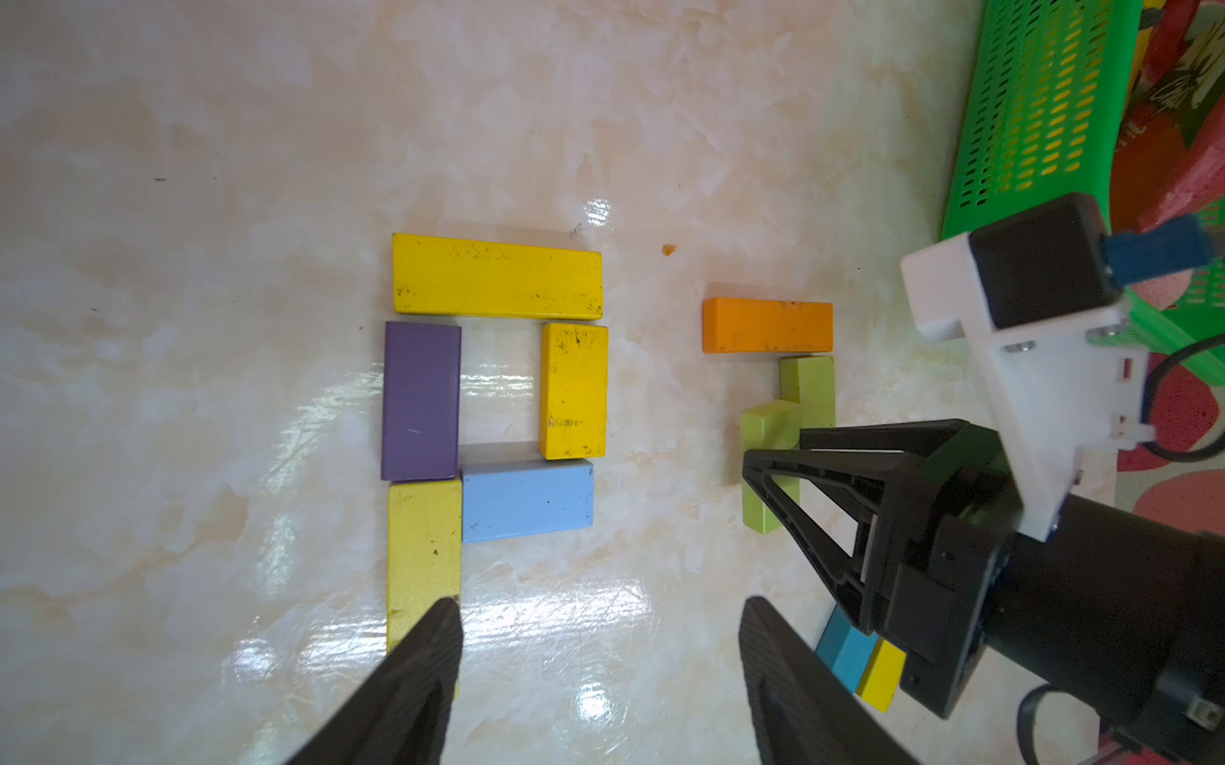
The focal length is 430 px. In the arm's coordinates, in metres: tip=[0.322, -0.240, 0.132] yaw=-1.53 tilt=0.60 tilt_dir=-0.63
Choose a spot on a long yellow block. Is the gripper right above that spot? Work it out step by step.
Long yellow block: at (496, 275)
Where the gripper would land: (514, 494)
Offset right in the picture ≈ -0.007 m
Offset up in the picture ≈ 0.089 m
Picture right, in the arm's axes = (cos(yaw), sin(yaw)) = (cos(-1.53), sin(-1.53)) = (0.041, -0.999)
Picture up, in the arm's axes = (-sin(yaw), cos(yaw)) = (0.999, 0.041)
Move = offset right · picture right + offset up · picture up = -0.007 · (0.041, -0.999) + 0.089 · (0.999, 0.041) = (0.089, 0.011) m
Target = tip + move = (0.322, -0.240) + (0.089, 0.011) = (0.411, -0.229) m
Distance to move = √(0.089² + 0.011²) = 0.090 m
Lined up (within 0.02 m)? 0.090 ≥ 0.02, so no
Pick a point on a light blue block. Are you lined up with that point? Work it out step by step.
Light blue block: at (527, 498)
Where the gripper would land: (514, 494)
Offset right in the picture ≈ 0.006 m
Offset up in the picture ≈ -0.002 m
Picture right, in the arm's axes = (cos(yaw), sin(yaw)) = (cos(-1.53), sin(-1.53)) = (0.041, -0.999)
Picture up, in the arm's axes = (-sin(yaw), cos(yaw)) = (0.999, 0.041)
Move = offset right · picture right + offset up · picture up = 0.006 · (0.041, -0.999) + (-0.002) · (0.999, 0.041) = (-0.002, -0.006) m
Target = tip + move = (0.322, -0.240) + (-0.002, -0.006) = (0.320, -0.246) m
Distance to move = √((-0.002)² + (-0.006)²) = 0.006 m
Lined up (within 0.02 m)? 0.006 < 0.02, so yes
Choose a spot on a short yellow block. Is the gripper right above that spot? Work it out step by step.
Short yellow block: at (572, 390)
Where the gripper would land: (514, 494)
Offset right in the picture ≈ 0.027 m
Offset up in the picture ≈ 0.043 m
Picture right, in the arm's axes = (cos(yaw), sin(yaw)) = (cos(-1.53), sin(-1.53)) = (0.041, -0.999)
Picture up, in the arm's axes = (-sin(yaw), cos(yaw)) = (0.999, 0.041)
Move = offset right · picture right + offset up · picture up = 0.027 · (0.041, -0.999) + 0.043 · (0.999, 0.041) = (0.044, -0.025) m
Target = tip + move = (0.322, -0.240) + (0.044, -0.025) = (0.366, -0.265) m
Distance to move = √(0.044² + (-0.025)²) = 0.051 m
Lined up (within 0.02 m)? 0.051 ≥ 0.02, so no
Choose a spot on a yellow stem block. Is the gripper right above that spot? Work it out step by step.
Yellow stem block: at (425, 543)
Where the gripper would land: (514, 494)
Offset right in the picture ≈ -0.037 m
Offset up in the picture ≈ -0.016 m
Picture right, in the arm's axes = (cos(yaw), sin(yaw)) = (cos(-1.53), sin(-1.53)) = (0.041, -0.999)
Picture up, in the arm's axes = (-sin(yaw), cos(yaw)) = (0.999, 0.041)
Move = offset right · picture right + offset up · picture up = -0.037 · (0.041, -0.999) + (-0.016) · (0.999, 0.041) = (-0.018, 0.036) m
Target = tip + move = (0.322, -0.240) + (-0.018, 0.036) = (0.304, -0.204) m
Distance to move = √((-0.018)² + 0.036²) = 0.040 m
Lined up (within 0.02 m)? 0.040 ≥ 0.02, so no
